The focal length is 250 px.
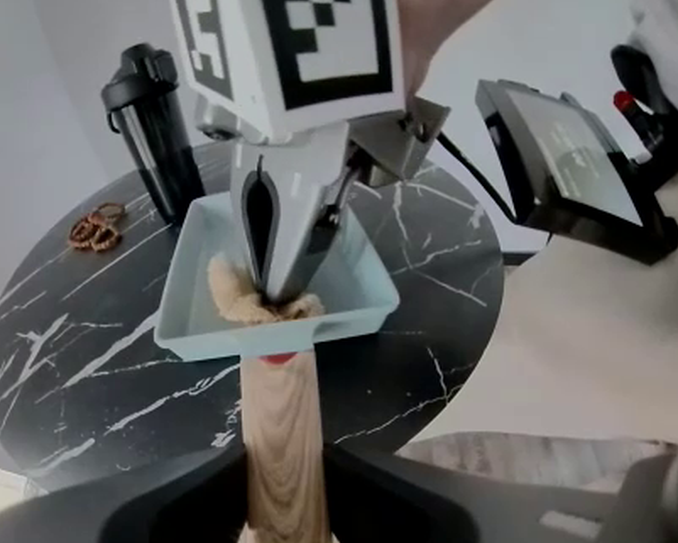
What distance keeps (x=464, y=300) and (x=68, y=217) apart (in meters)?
0.71

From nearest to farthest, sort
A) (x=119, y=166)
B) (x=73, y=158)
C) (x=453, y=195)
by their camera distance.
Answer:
1. (x=453, y=195)
2. (x=73, y=158)
3. (x=119, y=166)

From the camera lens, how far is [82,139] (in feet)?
2.02

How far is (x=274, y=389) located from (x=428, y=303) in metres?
0.15

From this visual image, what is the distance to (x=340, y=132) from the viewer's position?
0.10m

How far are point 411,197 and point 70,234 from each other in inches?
21.19

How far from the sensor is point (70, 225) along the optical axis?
339 millimetres

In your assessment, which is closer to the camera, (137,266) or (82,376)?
(82,376)

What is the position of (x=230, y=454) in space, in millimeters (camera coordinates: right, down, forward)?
(-36, 64, 70)

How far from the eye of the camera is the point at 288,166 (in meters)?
0.12

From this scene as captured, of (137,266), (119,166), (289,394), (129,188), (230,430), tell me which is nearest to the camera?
(289,394)

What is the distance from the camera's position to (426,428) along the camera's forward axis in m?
0.14

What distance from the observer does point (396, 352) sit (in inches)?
6.85

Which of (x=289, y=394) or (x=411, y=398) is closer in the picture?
(x=289, y=394)

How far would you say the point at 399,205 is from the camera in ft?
1.09

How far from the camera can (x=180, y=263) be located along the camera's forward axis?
0.597 feet

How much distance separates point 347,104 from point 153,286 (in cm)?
23.8

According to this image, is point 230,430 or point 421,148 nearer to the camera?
point 230,430

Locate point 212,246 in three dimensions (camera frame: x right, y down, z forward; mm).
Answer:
(-135, -31, 255)

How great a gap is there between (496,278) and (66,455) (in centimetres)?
39.4

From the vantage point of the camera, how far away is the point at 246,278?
0.584ft

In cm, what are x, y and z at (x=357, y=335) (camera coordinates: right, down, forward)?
(1.4, 4.6, 18.1)

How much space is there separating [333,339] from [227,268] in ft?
0.30
